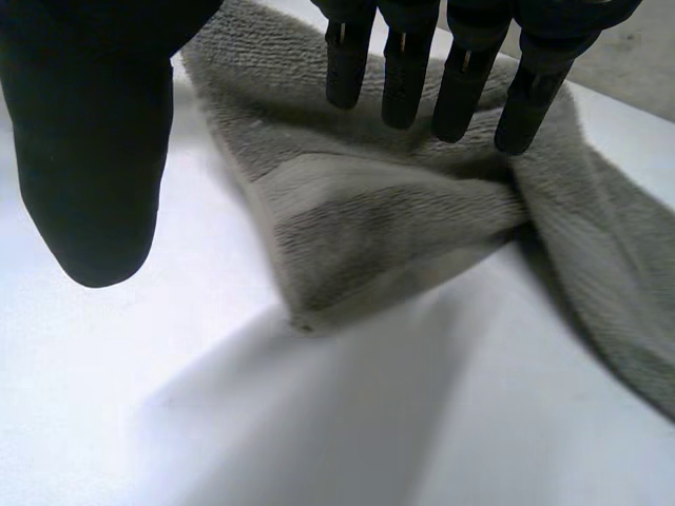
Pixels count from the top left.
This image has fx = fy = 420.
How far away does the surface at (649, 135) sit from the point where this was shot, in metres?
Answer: 0.526
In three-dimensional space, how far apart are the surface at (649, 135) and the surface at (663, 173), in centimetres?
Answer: 12.1
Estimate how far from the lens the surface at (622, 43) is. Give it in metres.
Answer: 0.588
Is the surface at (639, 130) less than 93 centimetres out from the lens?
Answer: Yes.
